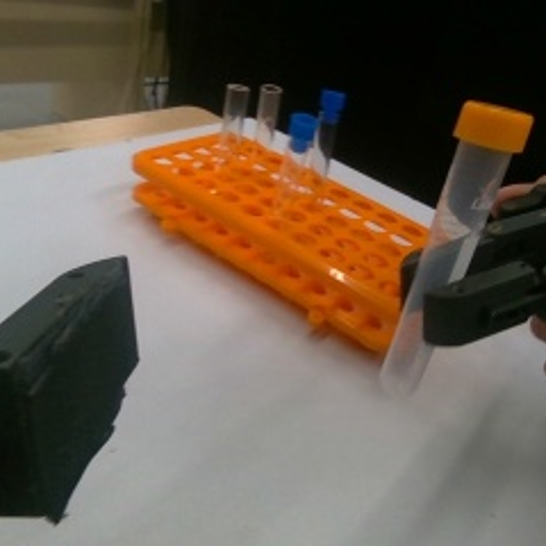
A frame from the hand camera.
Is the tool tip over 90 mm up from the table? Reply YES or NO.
YES
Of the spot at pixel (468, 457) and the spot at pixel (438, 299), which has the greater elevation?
the spot at pixel (438, 299)
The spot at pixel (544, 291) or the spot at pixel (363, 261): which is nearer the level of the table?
the spot at pixel (363, 261)
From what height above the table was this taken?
approximately 212 mm
